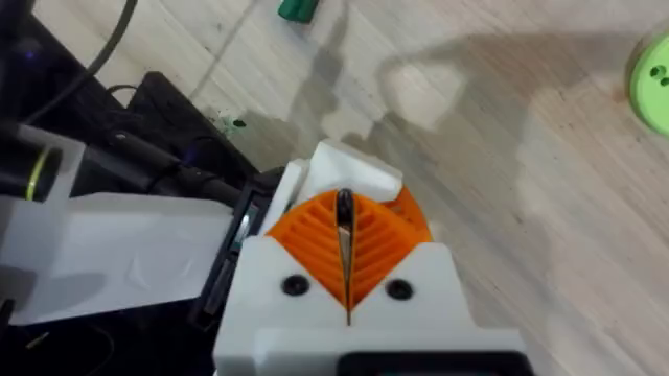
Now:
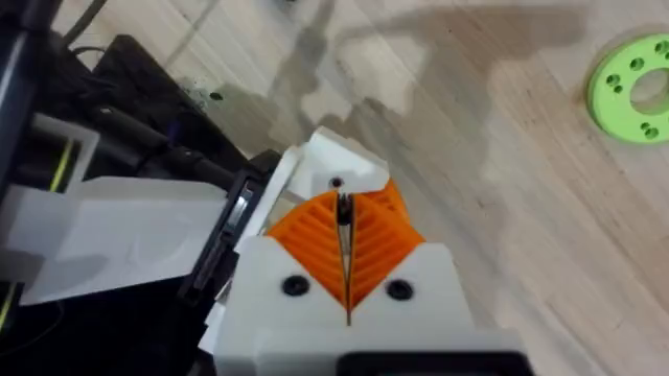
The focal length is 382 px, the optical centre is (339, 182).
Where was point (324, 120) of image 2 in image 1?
[345, 138]
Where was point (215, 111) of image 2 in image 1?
[239, 138]
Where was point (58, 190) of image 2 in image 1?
[35, 198]
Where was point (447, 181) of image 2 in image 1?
[480, 196]
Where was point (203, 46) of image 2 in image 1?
[225, 76]
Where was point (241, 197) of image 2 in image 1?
[248, 214]
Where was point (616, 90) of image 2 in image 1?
[662, 83]
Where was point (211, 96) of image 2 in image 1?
[235, 124]
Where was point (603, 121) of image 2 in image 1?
[652, 120]
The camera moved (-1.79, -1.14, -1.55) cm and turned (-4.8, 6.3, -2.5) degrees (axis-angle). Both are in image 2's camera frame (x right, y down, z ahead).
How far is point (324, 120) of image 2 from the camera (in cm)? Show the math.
In image 1: (345, 138)
Lens distortion: small
With the camera's turn undone = (345, 138) rotated by (4.8, -6.3, 2.5) degrees = (305, 104)
Shift in x = 305 - 324 = -19 px
Pixels from centre = 305 - 339 = -34 px
Depth = (focal length * move right - pixels from centre * move ahead) / shift = (382 * (-1.79) - (-34) * (-1.55)) / (-19) = (-683.78 - 52.7) / (-19) = -736.48 / (-19) = 38.8 cm
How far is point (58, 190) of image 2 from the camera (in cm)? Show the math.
In image 1: (35, 198)
Lens distortion: small
With the camera's turn undone = (35, 198) rotated by (4.8, -6.3, 2.5) degrees = (-41, 150)
Shift in x = -41 - 58 = -99 px
Pixels from centre = -41 - 339 = -380 px
Depth = (focal length * move right - pixels from centre * move ahead) / shift = (382 * (-1.79) - (-380) * (-1.55)) / (-99) = (-683.78 - 589) / (-99) = -1272.78 / (-99) = 12.9 cm
